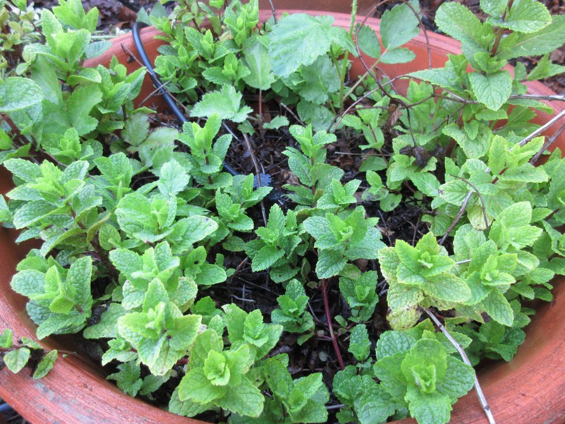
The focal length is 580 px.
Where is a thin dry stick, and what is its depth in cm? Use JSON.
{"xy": [256, 170], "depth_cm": 46.2}
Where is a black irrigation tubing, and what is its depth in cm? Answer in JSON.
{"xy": [160, 84], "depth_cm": 51.5}
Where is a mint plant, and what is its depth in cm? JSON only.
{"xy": [293, 311], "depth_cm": 38.5}
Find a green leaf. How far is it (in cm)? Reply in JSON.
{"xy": [298, 42], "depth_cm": 45.3}
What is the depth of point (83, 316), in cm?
36.4
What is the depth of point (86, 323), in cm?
37.2
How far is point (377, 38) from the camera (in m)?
0.502
